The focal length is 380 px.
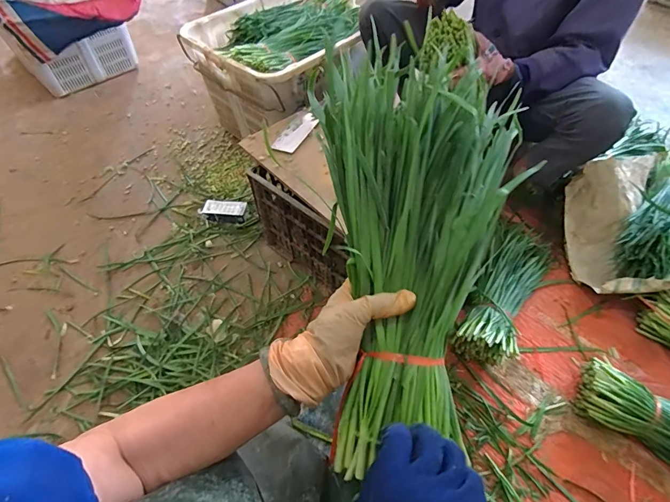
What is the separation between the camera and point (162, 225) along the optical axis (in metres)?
1.209

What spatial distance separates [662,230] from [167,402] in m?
1.141

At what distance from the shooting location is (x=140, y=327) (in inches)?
38.81

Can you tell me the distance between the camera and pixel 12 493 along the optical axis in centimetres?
20.8

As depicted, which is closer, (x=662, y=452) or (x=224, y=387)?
(x=224, y=387)

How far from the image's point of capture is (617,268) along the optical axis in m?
1.012

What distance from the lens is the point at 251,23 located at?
1325mm

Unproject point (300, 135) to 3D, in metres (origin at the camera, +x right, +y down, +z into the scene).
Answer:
(-0.089, -0.298, 0.983)

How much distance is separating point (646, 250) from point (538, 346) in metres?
0.376

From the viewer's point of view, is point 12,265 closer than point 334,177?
No

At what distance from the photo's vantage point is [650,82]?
1699 mm

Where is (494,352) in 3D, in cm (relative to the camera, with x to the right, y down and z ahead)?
(36.0, 22.8, 86.0)

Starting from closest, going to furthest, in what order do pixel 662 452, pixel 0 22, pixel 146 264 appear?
pixel 662 452
pixel 146 264
pixel 0 22

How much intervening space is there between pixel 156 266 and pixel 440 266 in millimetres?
982

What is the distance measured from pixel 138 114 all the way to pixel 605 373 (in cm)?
178.8

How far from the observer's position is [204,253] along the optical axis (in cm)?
113.0

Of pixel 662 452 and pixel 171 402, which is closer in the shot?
pixel 171 402

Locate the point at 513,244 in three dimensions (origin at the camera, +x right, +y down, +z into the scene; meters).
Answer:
(0.480, -0.018, 1.024)

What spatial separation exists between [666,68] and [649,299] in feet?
4.874

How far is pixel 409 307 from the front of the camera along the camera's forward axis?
34.3 centimetres

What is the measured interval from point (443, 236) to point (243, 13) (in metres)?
1.350

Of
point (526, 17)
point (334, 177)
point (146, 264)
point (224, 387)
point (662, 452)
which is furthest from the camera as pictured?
point (146, 264)

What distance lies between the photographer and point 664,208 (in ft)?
3.221
